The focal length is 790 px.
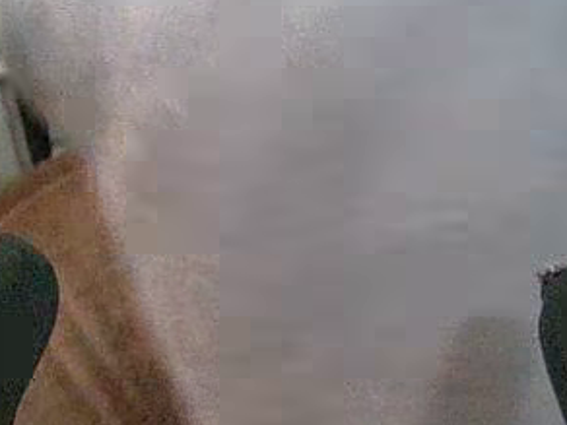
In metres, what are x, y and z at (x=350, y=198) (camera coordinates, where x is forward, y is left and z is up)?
(0.141, -0.011, 0.002)

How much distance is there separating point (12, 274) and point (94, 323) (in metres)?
0.633

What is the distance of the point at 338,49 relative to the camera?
0.138m

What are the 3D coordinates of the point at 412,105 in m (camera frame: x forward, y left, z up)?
(0.135, -0.021, 0.018)

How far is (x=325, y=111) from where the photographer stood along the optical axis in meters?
0.140

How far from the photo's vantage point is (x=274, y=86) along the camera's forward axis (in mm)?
143

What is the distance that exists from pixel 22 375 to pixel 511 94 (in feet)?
0.288

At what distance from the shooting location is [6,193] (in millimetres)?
737

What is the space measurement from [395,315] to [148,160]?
0.057 metres

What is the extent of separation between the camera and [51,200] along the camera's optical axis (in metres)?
0.717

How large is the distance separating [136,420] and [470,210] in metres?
0.631

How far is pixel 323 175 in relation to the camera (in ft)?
0.467

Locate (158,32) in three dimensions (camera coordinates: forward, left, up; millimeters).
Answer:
(154, 25, 35)

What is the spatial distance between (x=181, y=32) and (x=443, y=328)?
73 mm

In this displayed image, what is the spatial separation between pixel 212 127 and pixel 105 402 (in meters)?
0.600

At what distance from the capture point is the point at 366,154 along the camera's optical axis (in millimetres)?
139

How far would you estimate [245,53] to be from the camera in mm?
145

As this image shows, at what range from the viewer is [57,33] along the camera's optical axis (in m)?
0.165
